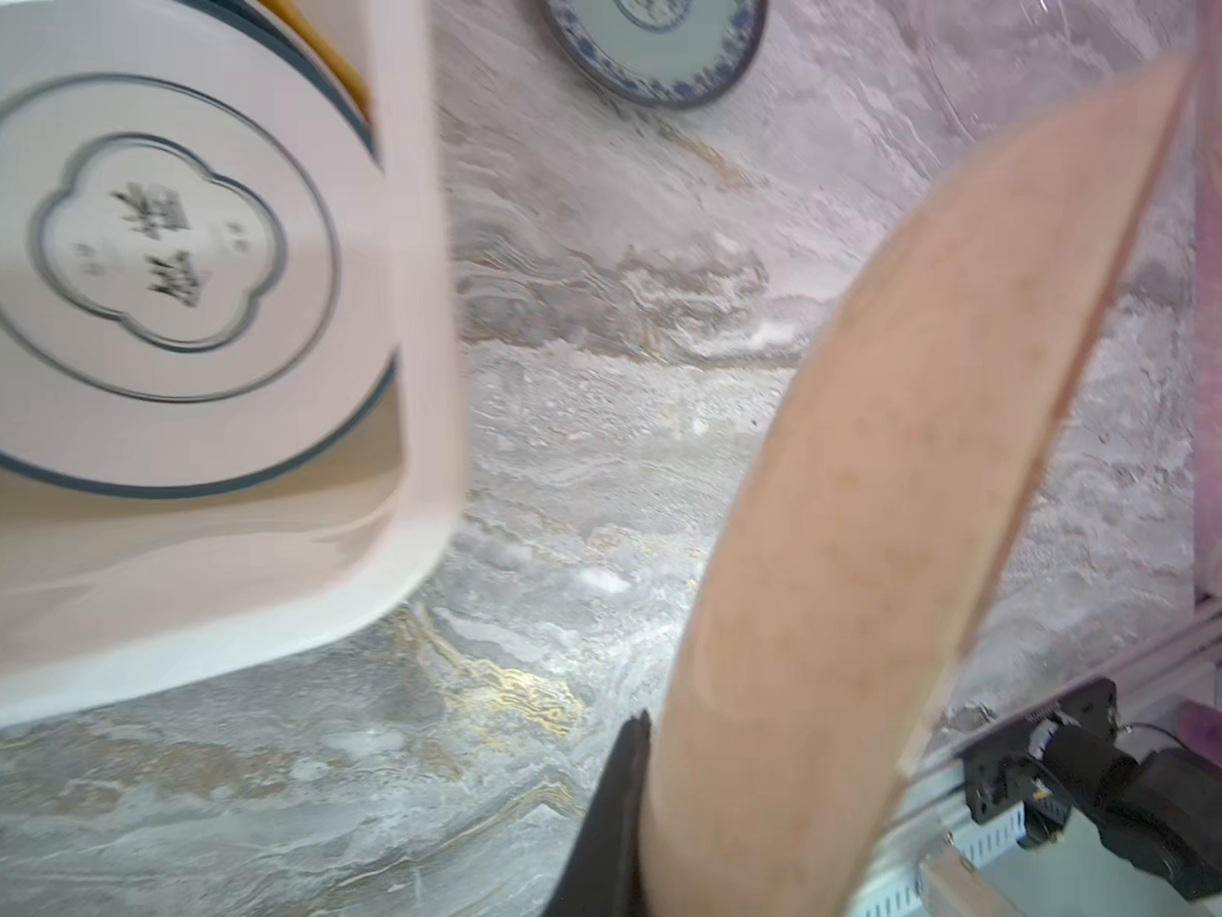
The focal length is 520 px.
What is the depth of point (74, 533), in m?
0.234
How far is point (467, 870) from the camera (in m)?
0.320
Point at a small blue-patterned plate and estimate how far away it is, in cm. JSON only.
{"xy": [667, 52], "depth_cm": 31.7}
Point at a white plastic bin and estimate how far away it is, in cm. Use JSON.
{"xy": [279, 584], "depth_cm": 12.6}
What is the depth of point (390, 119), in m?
0.119
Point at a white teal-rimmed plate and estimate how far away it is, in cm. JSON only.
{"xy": [178, 329], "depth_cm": 20.5}
